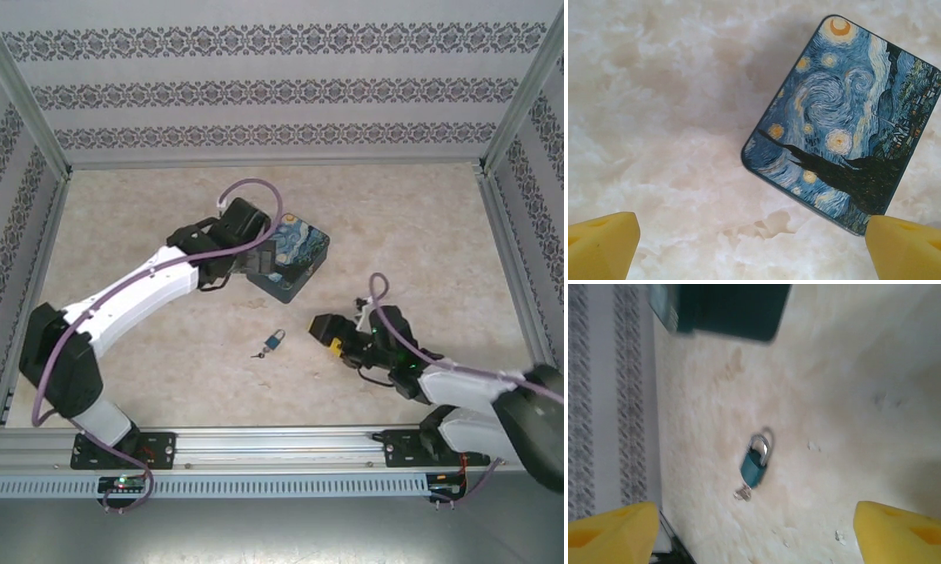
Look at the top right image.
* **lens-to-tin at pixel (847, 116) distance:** 7.9 inches.
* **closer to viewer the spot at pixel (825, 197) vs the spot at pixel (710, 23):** The spot at pixel (825, 197).
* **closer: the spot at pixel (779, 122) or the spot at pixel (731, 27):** The spot at pixel (779, 122).
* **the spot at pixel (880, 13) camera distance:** 12.2 inches.
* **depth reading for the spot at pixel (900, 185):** 10.5 inches.
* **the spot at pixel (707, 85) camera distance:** 11.2 inches.
